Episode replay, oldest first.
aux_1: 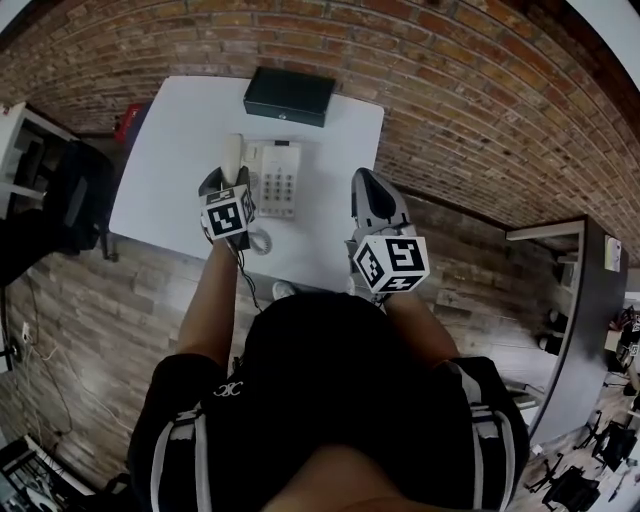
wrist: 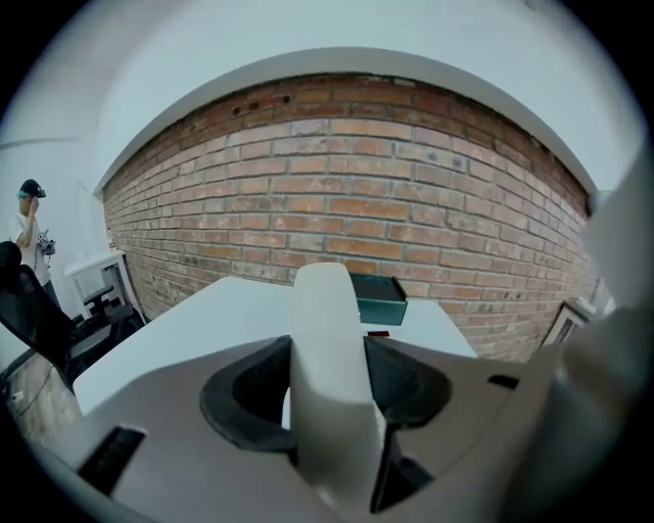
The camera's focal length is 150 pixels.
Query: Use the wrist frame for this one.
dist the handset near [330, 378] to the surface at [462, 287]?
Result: approx. 609 mm
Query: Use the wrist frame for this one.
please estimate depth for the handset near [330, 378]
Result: approx. 74 mm
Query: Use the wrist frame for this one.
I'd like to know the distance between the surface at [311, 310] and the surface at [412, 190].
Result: approx. 452 mm
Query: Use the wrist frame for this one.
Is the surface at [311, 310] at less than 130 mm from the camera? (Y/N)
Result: Y
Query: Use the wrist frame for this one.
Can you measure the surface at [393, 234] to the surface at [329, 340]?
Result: approx. 418 mm
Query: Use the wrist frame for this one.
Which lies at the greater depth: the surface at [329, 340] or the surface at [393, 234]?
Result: the surface at [393, 234]
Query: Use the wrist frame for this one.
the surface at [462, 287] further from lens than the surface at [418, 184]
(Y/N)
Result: Y
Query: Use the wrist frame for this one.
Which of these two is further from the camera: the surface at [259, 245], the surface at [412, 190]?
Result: the surface at [259, 245]
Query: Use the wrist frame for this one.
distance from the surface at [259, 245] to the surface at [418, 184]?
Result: approx. 544 mm
